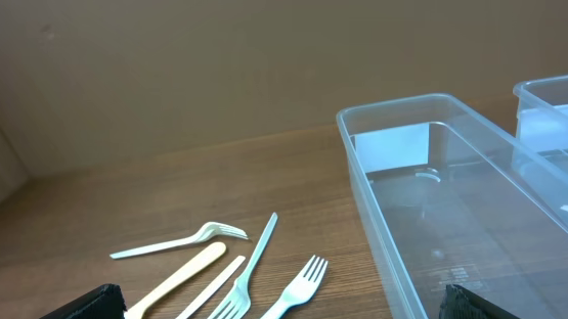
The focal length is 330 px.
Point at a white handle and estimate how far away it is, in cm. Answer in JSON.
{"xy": [214, 251], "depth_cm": 36.8}
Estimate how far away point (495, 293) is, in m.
0.266
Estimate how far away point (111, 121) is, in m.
0.598
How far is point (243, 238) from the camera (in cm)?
38.3
